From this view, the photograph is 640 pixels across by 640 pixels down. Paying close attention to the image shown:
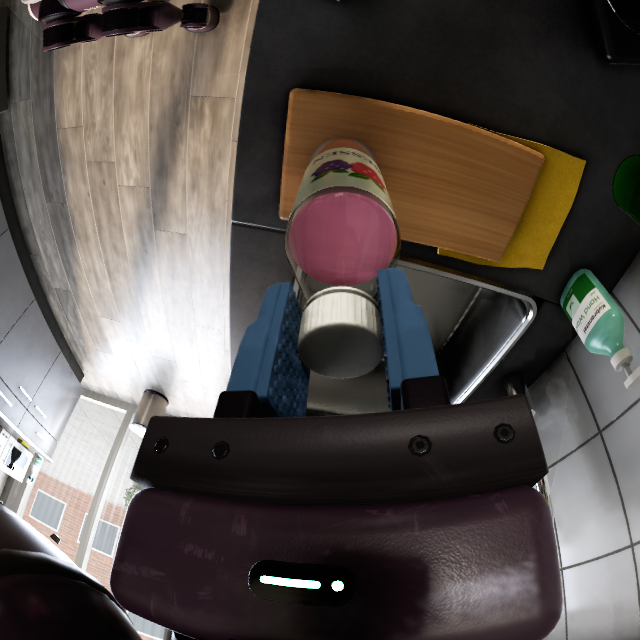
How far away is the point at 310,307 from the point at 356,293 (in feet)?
0.059

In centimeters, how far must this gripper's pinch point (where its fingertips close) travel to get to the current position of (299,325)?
1.8

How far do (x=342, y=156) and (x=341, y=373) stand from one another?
0.501 ft

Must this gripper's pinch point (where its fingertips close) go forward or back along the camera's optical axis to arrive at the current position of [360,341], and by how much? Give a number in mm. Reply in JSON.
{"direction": "back", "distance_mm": 20}

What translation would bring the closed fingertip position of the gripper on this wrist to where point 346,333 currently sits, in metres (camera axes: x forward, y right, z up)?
(-0.023, 0.000, -0.008)

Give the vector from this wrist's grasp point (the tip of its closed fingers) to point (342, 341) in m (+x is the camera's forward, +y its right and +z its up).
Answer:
(-0.020, -0.001, -0.011)

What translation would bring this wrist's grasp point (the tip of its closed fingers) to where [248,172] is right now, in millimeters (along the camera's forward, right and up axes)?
(197, -89, 162)

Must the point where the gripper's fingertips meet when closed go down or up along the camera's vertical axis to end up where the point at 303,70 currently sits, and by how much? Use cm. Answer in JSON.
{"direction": "up", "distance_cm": 24.1}

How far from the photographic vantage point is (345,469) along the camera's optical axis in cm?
5.8

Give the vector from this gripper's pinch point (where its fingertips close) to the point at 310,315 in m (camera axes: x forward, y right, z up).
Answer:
(-0.016, -0.012, -0.002)

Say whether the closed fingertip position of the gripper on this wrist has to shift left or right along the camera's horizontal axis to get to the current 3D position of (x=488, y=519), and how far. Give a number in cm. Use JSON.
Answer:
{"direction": "right", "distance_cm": 2.0}

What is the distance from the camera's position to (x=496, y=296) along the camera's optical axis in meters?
0.535

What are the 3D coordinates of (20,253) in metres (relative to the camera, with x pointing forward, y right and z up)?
(1.415, -1.955, 0.434)

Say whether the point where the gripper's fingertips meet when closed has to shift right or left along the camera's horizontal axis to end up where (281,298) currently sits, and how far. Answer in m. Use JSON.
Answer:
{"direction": "left", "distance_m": 0.023}

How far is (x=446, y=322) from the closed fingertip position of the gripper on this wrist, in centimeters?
59.8

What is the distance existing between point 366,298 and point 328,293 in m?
0.014

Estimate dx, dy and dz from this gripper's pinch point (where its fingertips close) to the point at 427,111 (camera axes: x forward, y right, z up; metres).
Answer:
(0.135, 0.100, 0.209)

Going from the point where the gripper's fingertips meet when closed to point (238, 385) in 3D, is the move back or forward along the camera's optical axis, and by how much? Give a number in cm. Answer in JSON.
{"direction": "back", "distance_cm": 4.3}

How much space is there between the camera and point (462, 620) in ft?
0.102

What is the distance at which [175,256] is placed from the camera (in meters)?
1.506
